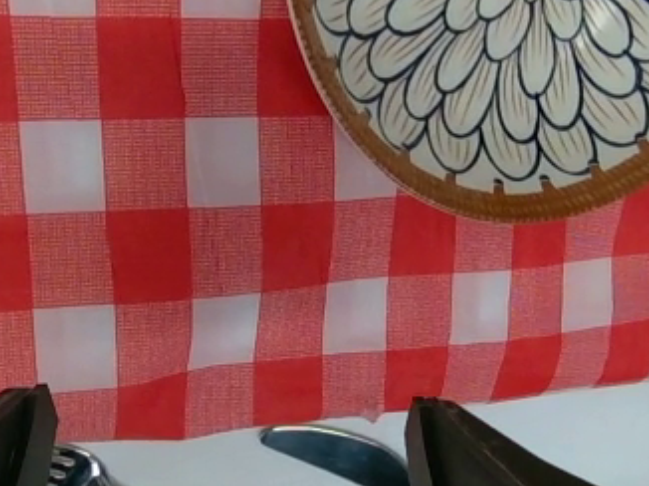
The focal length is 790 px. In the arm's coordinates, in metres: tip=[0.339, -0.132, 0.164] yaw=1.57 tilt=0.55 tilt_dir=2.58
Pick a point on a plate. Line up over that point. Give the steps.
Plate: pixel (532, 18)
Going straight down, the gripper lands at: (115, 209)
Error right in the image ≈ 0.156 m
Error up in the image ≈ 0.062 m
Image right, in the arm's axes = (cos(yaw), sin(yaw)) = (cos(1.57), sin(1.57)) = (0.001, 1.000)
Image up, in the arm's axes = (-sin(yaw), cos(yaw)) = (-1.000, 0.001)
Move = error right × image right + error up × image up = 0.156 × (0.001, 1.000) + 0.062 × (-1.000, 0.001) = (-0.062, 0.156) m
New position = tip + move = (0.339, -0.132) + (-0.062, 0.156) = (0.277, 0.024) m
Length of the move = √((-0.062)² + 0.156²) = 0.168 m
Lined up before moving (within 0.02 m)? 0.168 ≥ 0.02, so no
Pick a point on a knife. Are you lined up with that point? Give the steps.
Knife: pixel (347, 455)
Going straight down, the gripper lands at: (115, 209)
Error right in the image ≈ 0.100 m
Error up in the image ≈ -0.128 m
Image right, in the arm's axes = (cos(yaw), sin(yaw)) = (cos(1.57), sin(1.57)) = (0.001, 1.000)
Image up, in the arm's axes = (-sin(yaw), cos(yaw)) = (-1.000, 0.001)
Move = error right × image right + error up × image up = 0.100 × (0.001, 1.000) + (-0.128) × (-1.000, 0.001) = (0.128, 0.100) m
New position = tip + move = (0.339, -0.132) + (0.128, 0.100) = (0.467, -0.032) m
Length of the move = √(0.128² + 0.100²) = 0.162 m
Lined up (within 0.02 m)? 0.162 ≥ 0.02, so no
